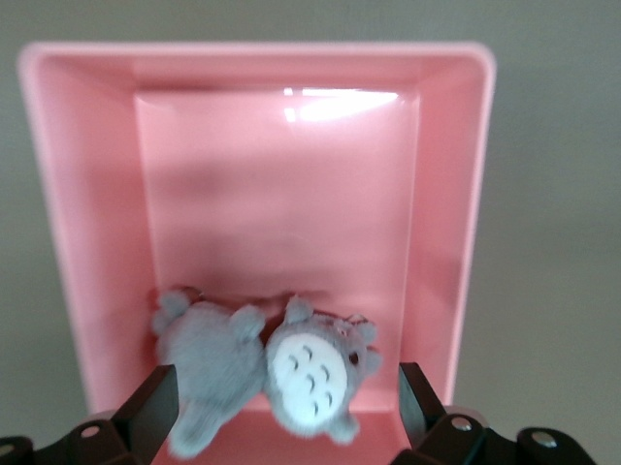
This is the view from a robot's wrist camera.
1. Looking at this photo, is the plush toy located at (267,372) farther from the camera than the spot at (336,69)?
Yep
